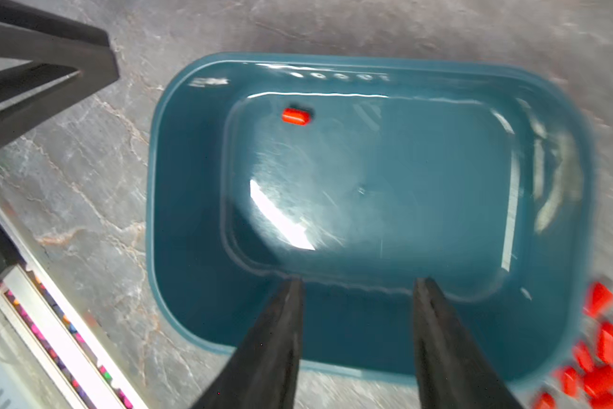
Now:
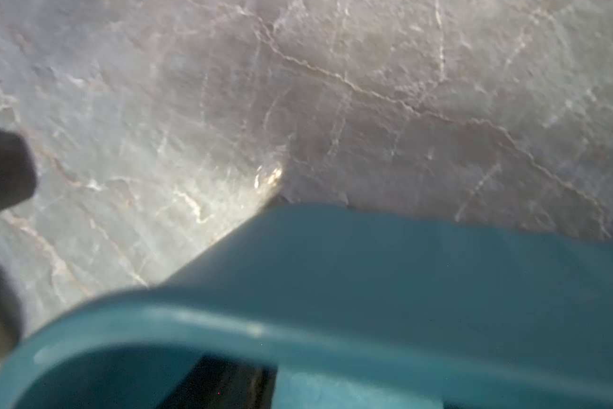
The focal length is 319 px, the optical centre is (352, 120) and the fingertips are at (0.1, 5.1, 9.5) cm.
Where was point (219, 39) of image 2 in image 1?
[227, 15]
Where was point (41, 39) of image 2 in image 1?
[140, 17]
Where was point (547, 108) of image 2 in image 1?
[359, 39]
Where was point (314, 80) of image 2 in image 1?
[268, 31]
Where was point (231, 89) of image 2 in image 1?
[231, 37]
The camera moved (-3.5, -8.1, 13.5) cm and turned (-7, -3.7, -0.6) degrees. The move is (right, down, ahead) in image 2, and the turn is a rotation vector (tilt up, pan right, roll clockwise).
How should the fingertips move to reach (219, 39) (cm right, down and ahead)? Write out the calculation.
Match in image 1: (227, 15)
Lens distortion: small, but non-square pixels can throw off triangulation
Estimated depth: about 10.6 cm
Right of the camera: about -4.4 cm
Down from the camera: about -2.5 cm
Offset = (right, down, depth) - fingertips = (-4.4, -2.5, 10.6) - (0.1, 5.1, 9.5) = (-4.5, -7.6, 1.1) cm
Between the fingers? no
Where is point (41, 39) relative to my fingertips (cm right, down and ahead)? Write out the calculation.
Match in image 1: (140, 17)
Lens distortion: small
With the camera's turn undone = (140, 17) rotated by (7, 3.7, 0.6) degrees = (161, -25)
Shift in x = 161 - 41 = 120 px
Pixels from centre = 161 - 352 = -191 px
Depth = (focal length * move right - pixels from centre * move ahead) / shift = (319 * (-3.5) - (-191) * 13.5) / 120 = (-1116.5 - (-2578.5)) / 120 = 1462 / 120 = 12.2 cm
Right of the camera: about -12.0 cm
Down from the camera: about -2.9 cm
Offset = (right, down, depth) - fingertips = (-12.0, -2.9, 12.2) - (0.1, 5.1, 9.5) = (-12.1, -8.0, 2.7) cm
Between the fingers? no
